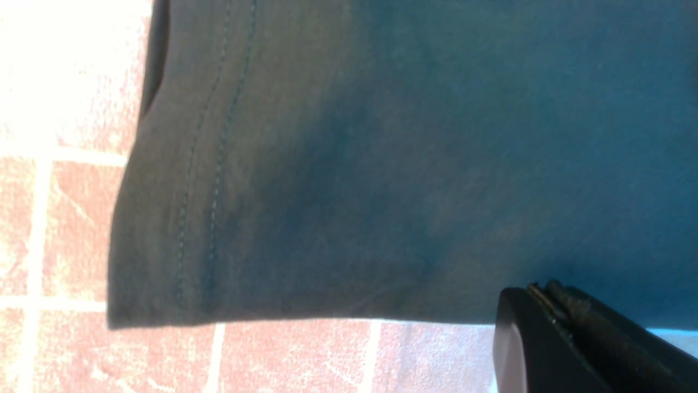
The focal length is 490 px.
Q1. i need the depth for pixel [560, 27]
A1. 12.4 centimetres

Q2. How far is pixel [384, 57] away from pixel [150, 302]?
A2. 8.3 centimetres

Q3. Is pixel [227, 77] nearer to the point the photo was taken from than pixel [228, 329]?
A3. yes

Q4. If I drew a straight line from pixel [227, 77] to pixel [560, 27], how long would it be?
A4. 8.4 centimetres

Q5. Compute the depth of pixel [384, 57] in camera coordinates.
A5. 12.0 centimetres

Q6. What's the distance from my viewpoint to pixel [150, 302]?
A6. 12.3 centimetres

Q7. What's the as-the-crow-flies distance from pixel [300, 26] to pixel [228, 329]?
A7. 8.5 centimetres

